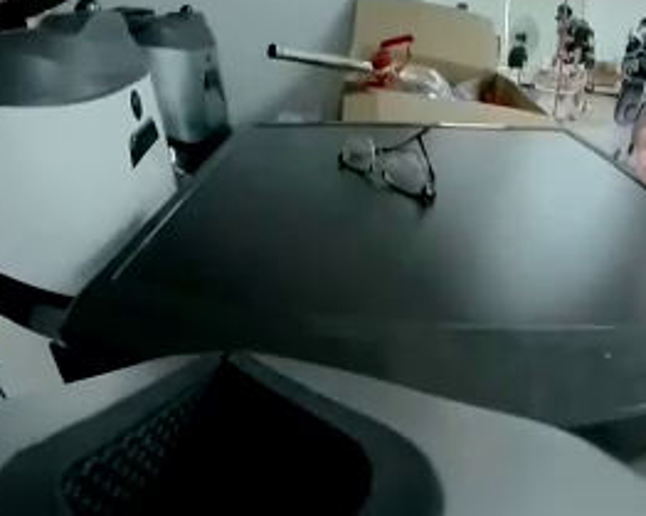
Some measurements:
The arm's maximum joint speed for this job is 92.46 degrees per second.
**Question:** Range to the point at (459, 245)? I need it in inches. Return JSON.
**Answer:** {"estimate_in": 13.0}

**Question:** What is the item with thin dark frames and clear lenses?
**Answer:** A pair of glasses

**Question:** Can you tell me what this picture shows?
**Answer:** A pair of glasses rests on a dark tabletop, with an open cardboard box behind it and grey and white machine-like objects to the left.

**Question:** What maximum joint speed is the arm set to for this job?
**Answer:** The maximum joint speed is set to 92.46 degrees per second.

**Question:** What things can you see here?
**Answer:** Glasses, a dark table, an open cardboard box, grey and white equipment

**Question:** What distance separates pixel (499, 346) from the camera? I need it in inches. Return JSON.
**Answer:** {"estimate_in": 9.4}

